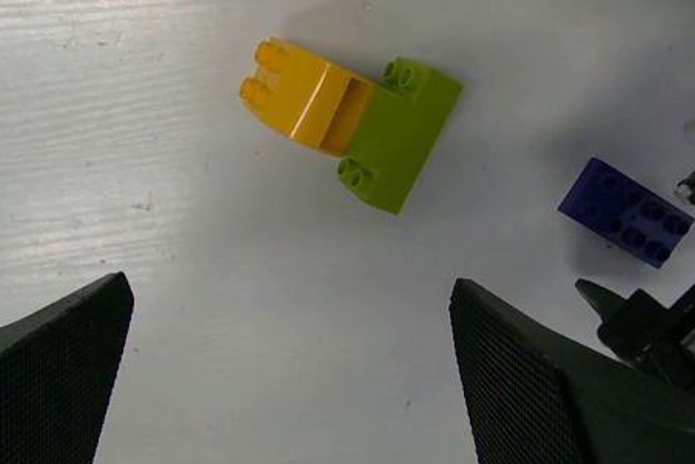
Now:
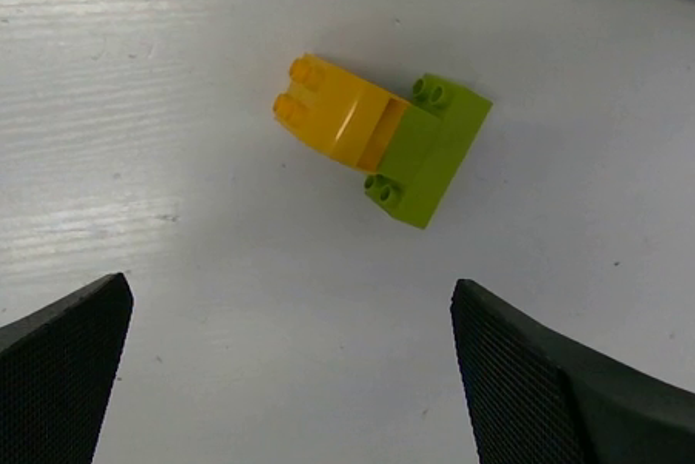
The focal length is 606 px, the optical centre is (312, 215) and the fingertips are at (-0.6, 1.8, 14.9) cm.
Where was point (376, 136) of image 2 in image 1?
[340, 117]
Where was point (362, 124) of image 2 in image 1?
[325, 105]
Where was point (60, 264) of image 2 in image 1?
[35, 254]
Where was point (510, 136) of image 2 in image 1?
[482, 119]
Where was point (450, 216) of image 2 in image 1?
[424, 201]
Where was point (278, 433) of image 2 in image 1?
[259, 426]
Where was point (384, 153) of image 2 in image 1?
[352, 136]
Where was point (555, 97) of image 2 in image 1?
[529, 80]
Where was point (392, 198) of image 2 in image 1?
[362, 182]
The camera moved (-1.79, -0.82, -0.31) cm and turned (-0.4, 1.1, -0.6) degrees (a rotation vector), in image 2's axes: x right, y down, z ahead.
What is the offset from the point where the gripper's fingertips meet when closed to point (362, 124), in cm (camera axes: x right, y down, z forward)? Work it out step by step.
Match in image 1: (325, 105)
Lens distortion: small
Corrected for the turn = (325, 105) rotated by (0.4, -1.1, 0.6) degrees = (315, 101)
Shift in x = 315 - 362 = -47 px
Pixels from centre = 315 - 312 = 3 px
Depth = (focal length * move right - pixels from centre * move ahead) / shift = (606 * (-1.79) - 3 * (-0.31)) / (-47) = (-1084.74 - (-0.93)) / (-47) = -1083.81 / (-47) = 23.1 cm
Right of the camera = (x - centre x) * depth / focal length = (362 - 312) * 23.1 / 606 = 1.9 cm
Down from the camera = (y - centre y) * depth / focal length = (124 - 215) * 23.1 / 606 = -3.5 cm
Offset = (right, down, depth) - fingertips = (1.9, -3.5, 23.1) - (-0.6, 1.8, 14.9) = (2.5, -5.3, 8.2) cm
Between the fingers? no
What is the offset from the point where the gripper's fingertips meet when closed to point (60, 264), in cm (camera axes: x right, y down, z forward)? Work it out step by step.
Match in image 1: (35, 254)
Lens distortion: small
Corrected for the turn = (35, 254) rotated by (0.4, -1.1, 0.6) degrees = (21, 247)
Shift in x = 21 - 60 = -39 px
Pixels from centre = 21 - 312 = -291 px
Depth = (focal length * move right - pixels from centre * move ahead) / shift = (606 * (-1.79) - (-291) * (-0.31)) / (-39) = (-1084.74 - 90.21) / (-39) = -1174.95 / (-39) = 30.1 cm
Right of the camera = (x - centre x) * depth / focal length = (60 - 312) * 30.1 / 606 = -12.5 cm
Down from the camera = (y - centre y) * depth / focal length = (264 - 215) * 30.1 / 606 = 2.4 cm
Offset = (right, down, depth) - fingertips = (-12.5, 2.4, 30.1) - (-0.6, 1.8, 14.9) = (-11.9, 0.6, 15.2) cm
Between the fingers? no
